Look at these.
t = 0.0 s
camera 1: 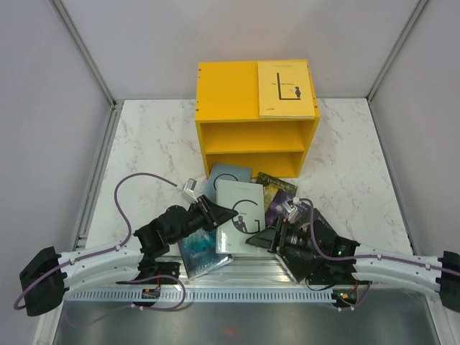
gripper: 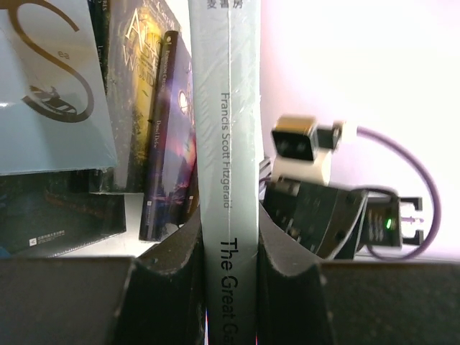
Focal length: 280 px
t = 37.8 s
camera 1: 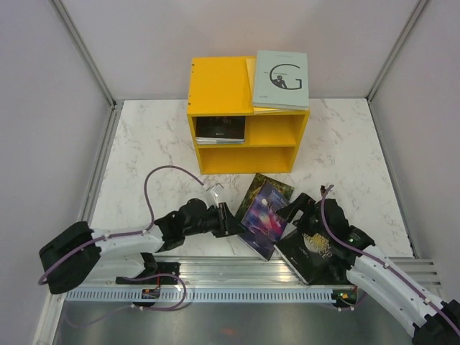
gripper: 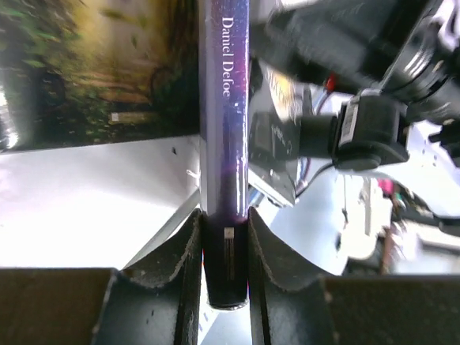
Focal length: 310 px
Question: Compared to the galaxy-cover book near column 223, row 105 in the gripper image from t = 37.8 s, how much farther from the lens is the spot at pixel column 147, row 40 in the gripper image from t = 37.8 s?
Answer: 7.2 cm.

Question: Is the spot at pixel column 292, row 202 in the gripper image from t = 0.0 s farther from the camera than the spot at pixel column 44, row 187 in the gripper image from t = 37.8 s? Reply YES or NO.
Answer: YES.

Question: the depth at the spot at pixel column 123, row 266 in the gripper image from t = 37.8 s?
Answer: 21.2 cm.

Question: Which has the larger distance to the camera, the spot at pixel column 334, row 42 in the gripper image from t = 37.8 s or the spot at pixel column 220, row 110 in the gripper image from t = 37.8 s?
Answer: The spot at pixel column 334, row 42 in the gripper image from t = 37.8 s.

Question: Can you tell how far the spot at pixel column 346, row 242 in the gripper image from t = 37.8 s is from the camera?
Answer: 93.0 cm.

